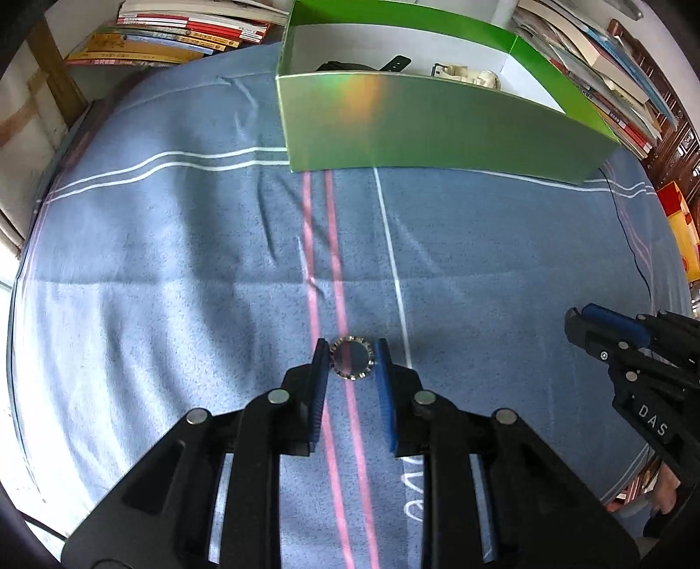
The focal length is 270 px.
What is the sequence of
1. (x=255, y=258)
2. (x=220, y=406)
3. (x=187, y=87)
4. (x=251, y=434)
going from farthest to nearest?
(x=187, y=87) → (x=255, y=258) → (x=220, y=406) → (x=251, y=434)

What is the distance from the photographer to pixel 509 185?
6.84 inches

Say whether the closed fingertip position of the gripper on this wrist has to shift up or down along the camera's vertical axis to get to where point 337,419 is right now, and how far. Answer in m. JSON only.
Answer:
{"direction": "down", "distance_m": 0.034}

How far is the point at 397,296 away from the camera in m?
0.141

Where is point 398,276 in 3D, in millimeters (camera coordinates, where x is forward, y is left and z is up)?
(144, -26, 1)

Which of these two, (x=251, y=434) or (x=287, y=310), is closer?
(x=251, y=434)

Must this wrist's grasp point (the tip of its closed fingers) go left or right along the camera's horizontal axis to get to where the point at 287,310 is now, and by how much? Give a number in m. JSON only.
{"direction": "left", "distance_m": 0.032}

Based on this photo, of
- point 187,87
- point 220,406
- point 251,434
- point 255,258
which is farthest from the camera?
point 187,87

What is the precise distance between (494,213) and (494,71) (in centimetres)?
25.5

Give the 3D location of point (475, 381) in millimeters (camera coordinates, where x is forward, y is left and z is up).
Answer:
(127, -68, -56)

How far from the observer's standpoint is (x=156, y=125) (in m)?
0.177

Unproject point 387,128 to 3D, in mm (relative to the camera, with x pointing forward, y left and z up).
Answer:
(133, -21, 84)

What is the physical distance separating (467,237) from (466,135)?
0.065 m

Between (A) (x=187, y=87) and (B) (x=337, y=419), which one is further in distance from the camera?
(A) (x=187, y=87)

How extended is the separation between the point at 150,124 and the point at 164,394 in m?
0.245

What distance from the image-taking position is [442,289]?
143 millimetres

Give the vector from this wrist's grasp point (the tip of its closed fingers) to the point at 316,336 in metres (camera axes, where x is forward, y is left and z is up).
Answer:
(0.001, 0.016, 0.006)

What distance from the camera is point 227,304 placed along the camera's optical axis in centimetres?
13.3

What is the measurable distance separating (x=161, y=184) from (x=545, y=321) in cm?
28.3

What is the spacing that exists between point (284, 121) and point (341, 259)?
0.081m

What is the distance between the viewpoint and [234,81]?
0.200 metres

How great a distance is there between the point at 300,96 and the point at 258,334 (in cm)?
11.9

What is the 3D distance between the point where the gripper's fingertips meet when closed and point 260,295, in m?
0.054

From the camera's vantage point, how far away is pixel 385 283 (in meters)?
0.143

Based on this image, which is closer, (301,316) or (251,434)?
(251,434)

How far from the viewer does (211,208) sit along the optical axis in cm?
15.1

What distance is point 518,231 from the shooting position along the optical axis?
0.160 m
